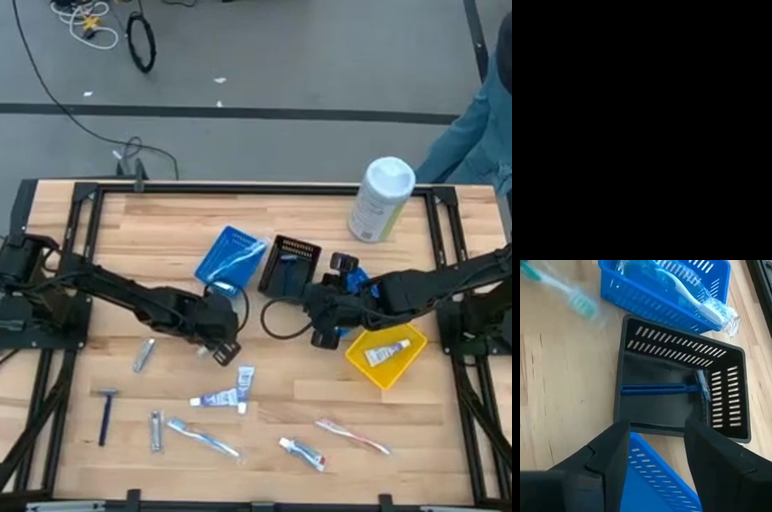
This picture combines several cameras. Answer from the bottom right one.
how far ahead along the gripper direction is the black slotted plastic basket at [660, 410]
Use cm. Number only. 14.5
